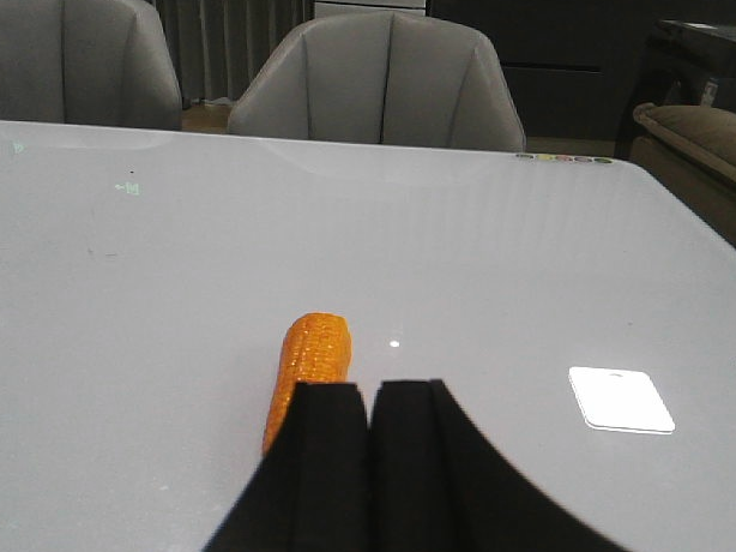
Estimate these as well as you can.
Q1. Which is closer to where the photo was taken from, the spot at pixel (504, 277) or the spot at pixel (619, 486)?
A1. the spot at pixel (619, 486)

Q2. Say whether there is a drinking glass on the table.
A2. No

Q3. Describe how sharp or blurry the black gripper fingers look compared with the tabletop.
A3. The gripper fingers look dark and blurry, while the tabletop is in clearer focus.

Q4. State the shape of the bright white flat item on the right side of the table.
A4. Square with rounded corners

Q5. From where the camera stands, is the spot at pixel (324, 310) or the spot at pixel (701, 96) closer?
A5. the spot at pixel (324, 310)

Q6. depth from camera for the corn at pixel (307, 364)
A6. about 34.1 centimetres

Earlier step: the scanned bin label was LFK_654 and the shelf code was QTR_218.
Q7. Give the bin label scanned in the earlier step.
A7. LFK_654

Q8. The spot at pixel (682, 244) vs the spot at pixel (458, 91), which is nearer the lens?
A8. the spot at pixel (682, 244)

